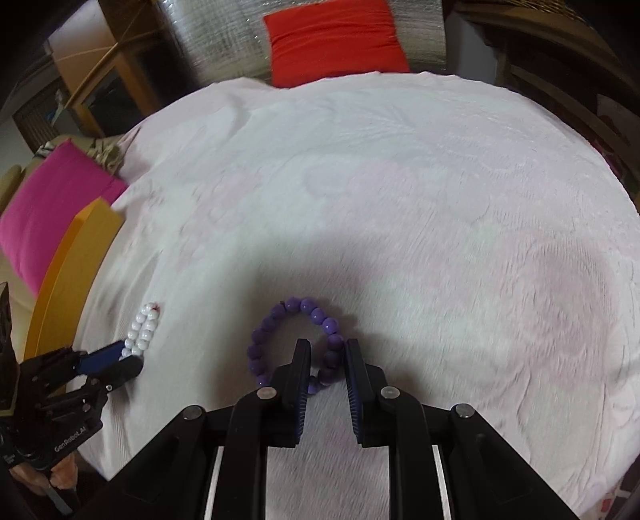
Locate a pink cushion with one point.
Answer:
[51, 208]

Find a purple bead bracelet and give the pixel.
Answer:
(289, 344)

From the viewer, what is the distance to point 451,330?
0.399ft

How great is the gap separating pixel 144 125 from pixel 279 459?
2.649 feet

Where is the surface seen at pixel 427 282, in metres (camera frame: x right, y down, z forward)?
(0.063, 0.000, 0.139)

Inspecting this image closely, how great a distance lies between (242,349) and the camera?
0.476 ft

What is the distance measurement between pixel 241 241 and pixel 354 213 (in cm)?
9.3

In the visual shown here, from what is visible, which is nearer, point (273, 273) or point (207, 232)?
point (273, 273)

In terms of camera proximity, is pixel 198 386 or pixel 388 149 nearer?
pixel 198 386

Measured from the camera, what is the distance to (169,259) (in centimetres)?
21.3

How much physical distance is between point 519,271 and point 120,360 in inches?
11.92

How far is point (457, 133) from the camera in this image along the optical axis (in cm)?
21.0

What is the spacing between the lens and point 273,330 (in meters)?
0.15

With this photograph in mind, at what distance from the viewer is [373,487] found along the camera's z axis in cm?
9.2

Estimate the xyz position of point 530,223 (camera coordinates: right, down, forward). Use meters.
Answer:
(0.166, -0.047, 0.141)

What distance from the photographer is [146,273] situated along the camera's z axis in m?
0.21

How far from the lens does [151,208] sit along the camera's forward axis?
276 millimetres

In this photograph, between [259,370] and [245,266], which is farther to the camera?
[245,266]

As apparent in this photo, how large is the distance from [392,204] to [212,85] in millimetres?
670
